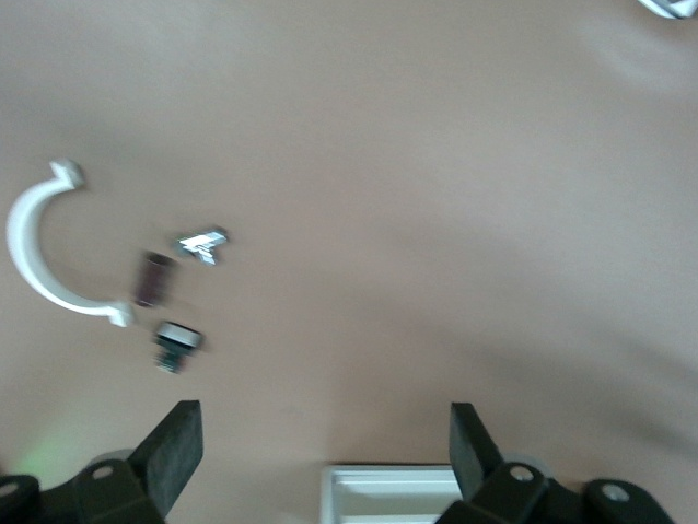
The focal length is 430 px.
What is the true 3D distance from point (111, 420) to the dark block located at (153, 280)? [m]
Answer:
roughly 0.231 m
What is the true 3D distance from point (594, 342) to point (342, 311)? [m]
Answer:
roughly 0.357 m
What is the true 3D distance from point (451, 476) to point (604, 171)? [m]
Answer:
roughly 0.470 m
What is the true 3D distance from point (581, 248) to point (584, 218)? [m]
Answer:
roughly 0.040 m
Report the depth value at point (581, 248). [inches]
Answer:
Roughly 21.4 in from the viewpoint.
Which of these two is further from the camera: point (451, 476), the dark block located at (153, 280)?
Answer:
Point (451, 476), by depth.
